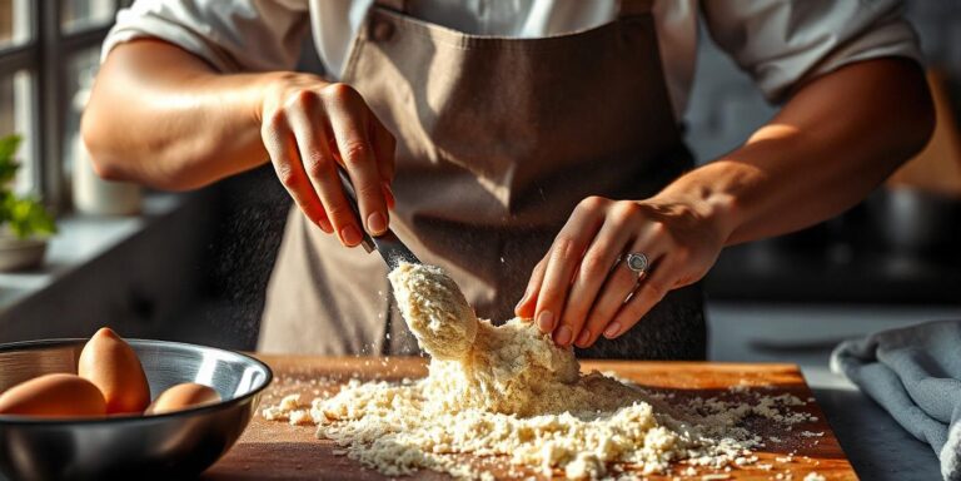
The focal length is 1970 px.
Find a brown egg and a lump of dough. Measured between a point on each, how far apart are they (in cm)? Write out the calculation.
Brown egg: at (114, 372), depth: about 125.1 cm
Lump of dough: at (434, 310), depth: about 138.1 cm
Offset across the image: about 20.3 cm
Depth offset = 138.1 - 125.1 = 13.0 cm
Total distance = sqrt(offset across the image^2 + depth offset^2) = sqrt(20.3^2 + 13.0^2) = 24.1 cm
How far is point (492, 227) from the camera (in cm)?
157.7
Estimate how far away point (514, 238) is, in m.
1.575
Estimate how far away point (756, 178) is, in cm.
148.7
